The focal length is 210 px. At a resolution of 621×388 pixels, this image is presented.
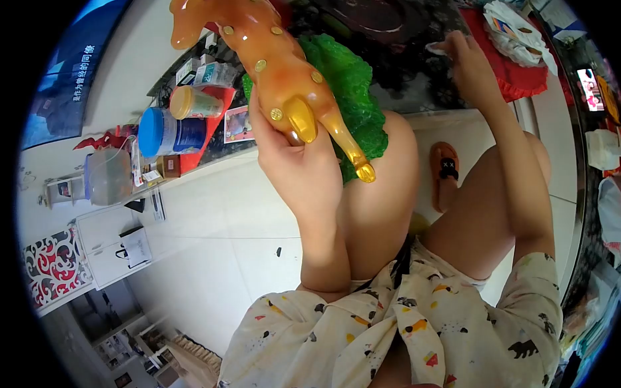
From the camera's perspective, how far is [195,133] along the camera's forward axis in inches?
18.62

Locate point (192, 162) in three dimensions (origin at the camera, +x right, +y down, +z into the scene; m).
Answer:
(-0.367, -0.099, 0.554)

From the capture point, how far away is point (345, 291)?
1.185 feet

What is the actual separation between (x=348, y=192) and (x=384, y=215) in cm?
6.6

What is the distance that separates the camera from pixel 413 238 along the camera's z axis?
1.536ft

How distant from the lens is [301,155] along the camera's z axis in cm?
17.2

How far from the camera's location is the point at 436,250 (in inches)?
14.84

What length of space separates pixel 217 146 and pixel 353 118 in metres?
0.422

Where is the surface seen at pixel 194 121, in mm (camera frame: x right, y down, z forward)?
(-311, -195, 460)

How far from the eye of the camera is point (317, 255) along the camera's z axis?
238mm

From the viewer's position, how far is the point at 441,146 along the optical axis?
0.612m

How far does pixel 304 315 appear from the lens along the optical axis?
0.836 ft

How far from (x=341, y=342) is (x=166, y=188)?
162.6 cm

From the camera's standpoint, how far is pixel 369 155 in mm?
243

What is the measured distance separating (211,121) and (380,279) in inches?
22.18

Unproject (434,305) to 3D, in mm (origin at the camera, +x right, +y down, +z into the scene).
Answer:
(172, 158, 219)

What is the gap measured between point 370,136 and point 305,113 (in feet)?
0.421
